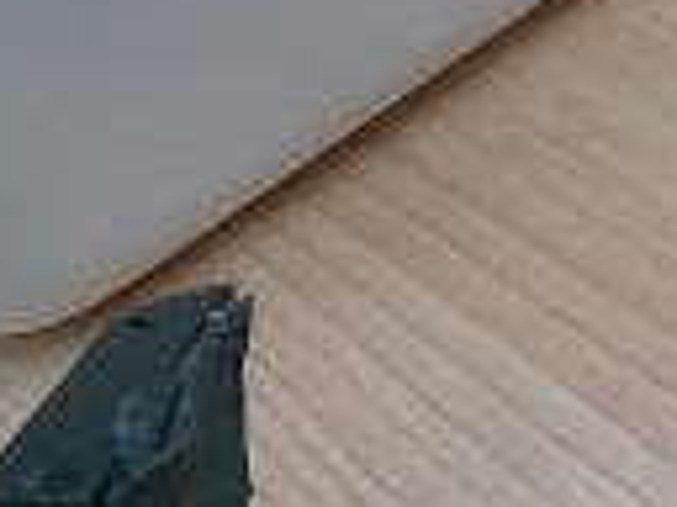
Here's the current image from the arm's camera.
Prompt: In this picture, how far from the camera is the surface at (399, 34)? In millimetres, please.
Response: 241 mm

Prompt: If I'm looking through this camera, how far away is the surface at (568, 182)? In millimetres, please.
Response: 234 mm

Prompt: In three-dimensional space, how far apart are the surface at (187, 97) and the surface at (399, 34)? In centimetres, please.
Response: 4.9 cm

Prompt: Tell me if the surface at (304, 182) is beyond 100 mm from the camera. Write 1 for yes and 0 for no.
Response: 1

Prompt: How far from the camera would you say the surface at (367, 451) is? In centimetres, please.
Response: 19.7 cm

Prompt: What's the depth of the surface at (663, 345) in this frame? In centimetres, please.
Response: 19.8 cm

